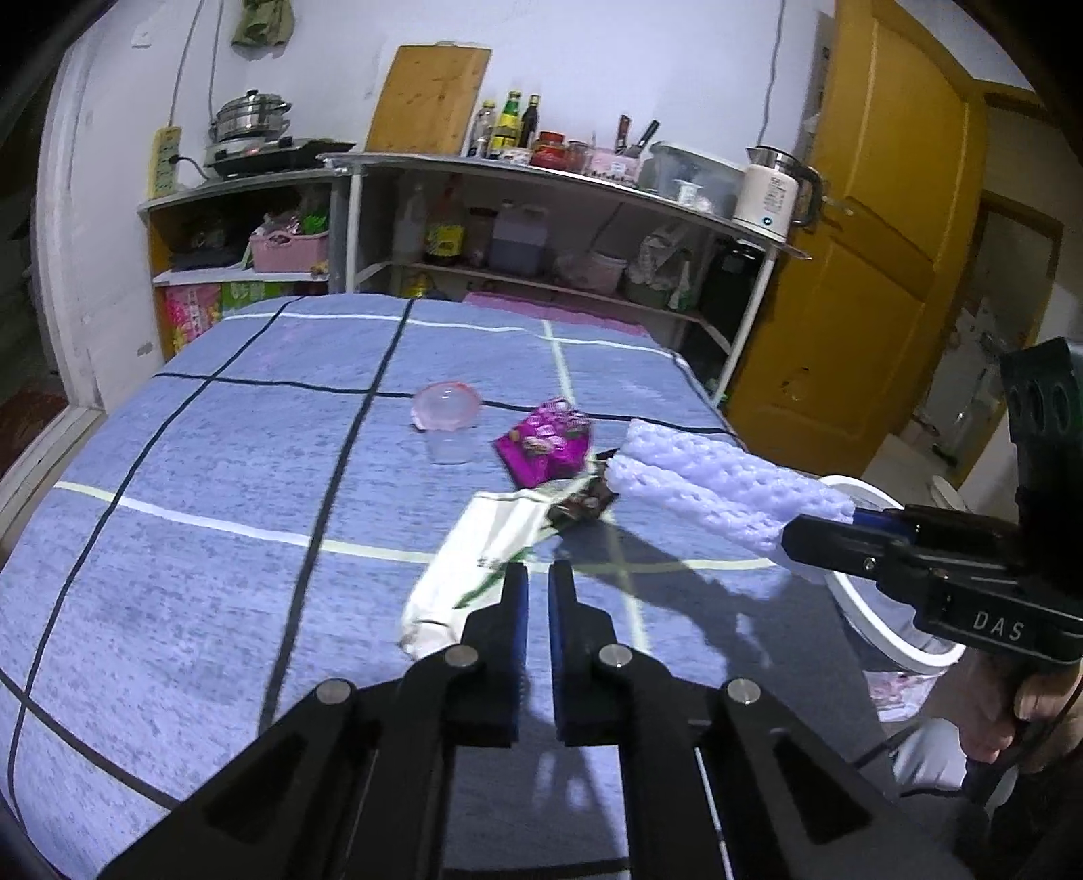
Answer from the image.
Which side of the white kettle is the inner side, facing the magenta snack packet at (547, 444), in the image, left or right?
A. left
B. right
A. left
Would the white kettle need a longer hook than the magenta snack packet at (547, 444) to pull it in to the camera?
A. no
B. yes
B. yes
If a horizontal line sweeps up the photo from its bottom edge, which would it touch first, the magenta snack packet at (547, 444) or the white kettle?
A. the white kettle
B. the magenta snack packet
B. the magenta snack packet
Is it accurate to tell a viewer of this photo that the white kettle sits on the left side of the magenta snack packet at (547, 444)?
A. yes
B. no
B. no
